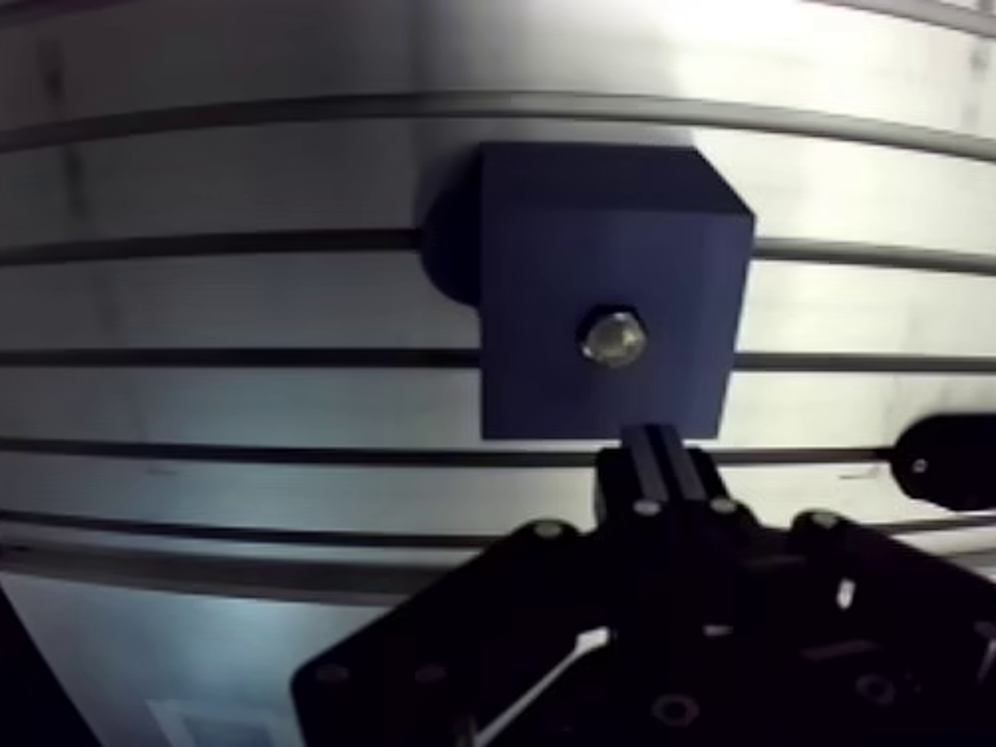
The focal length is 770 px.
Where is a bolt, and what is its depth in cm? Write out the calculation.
Pixel: (615, 338)
Edge pixels: (581, 339), (647, 339)
Size in the image = 647 − 581 = 66 px
Real size ≈ 1.9 cm
Distance from the camera = focal length × real size / size in the image = 770 × 1.9 / 66 = 22.2 cm
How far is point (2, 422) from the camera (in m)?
0.312
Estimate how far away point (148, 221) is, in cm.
26.2
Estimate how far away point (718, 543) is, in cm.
12.5
